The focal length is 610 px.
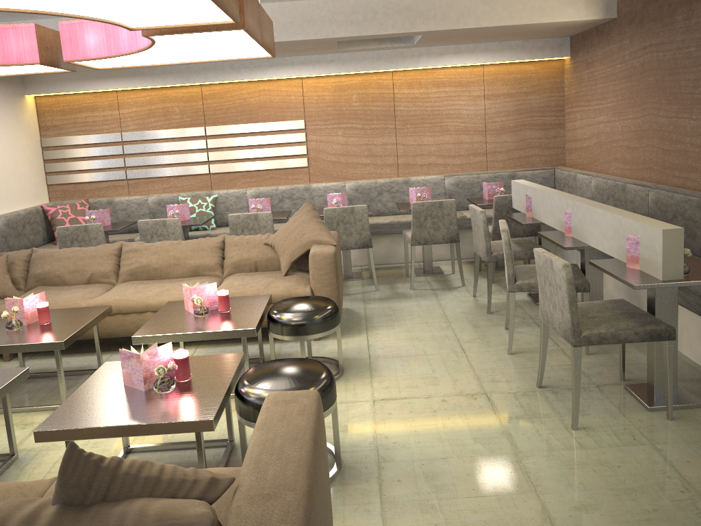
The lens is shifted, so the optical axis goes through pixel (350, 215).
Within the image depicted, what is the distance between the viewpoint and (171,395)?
2.42 m

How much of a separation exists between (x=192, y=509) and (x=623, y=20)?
16.6 ft

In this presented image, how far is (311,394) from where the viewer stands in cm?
185

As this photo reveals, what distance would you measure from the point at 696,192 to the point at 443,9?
2461 mm

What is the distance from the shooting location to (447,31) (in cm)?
521

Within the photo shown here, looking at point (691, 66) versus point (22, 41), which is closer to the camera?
point (22, 41)

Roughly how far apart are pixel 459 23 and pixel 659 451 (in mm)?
3690

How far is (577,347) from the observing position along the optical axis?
2.71 metres

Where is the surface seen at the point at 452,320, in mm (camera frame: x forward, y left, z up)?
(4355, -732, -754)

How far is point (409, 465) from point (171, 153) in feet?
16.0

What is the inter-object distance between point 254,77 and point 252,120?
0.48 metres

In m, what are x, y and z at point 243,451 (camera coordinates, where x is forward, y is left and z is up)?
(2.56, 0.45, -1.00)

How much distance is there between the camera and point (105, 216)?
5.79m

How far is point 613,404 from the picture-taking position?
2946mm

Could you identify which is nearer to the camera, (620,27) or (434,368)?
(434,368)

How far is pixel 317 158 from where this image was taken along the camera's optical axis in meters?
6.55

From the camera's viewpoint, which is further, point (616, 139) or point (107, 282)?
point (616, 139)

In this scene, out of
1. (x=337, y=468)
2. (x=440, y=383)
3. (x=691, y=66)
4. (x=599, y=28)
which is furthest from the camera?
(x=599, y=28)

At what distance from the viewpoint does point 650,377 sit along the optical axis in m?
2.97

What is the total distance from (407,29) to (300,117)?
179 centimetres

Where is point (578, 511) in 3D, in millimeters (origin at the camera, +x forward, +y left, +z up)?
(2173, -820, -1065)

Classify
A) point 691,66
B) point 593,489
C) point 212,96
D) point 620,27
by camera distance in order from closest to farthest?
point 593,489
point 691,66
point 620,27
point 212,96

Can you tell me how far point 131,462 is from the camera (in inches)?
54.3
